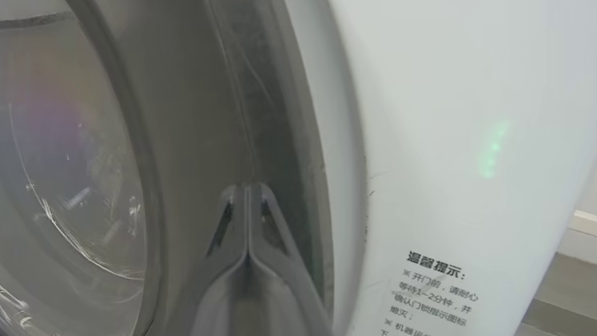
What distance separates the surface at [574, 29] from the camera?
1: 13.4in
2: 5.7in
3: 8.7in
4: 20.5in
2

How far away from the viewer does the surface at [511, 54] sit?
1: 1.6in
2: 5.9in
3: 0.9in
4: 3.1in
2

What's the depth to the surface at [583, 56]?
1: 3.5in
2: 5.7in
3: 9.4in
2

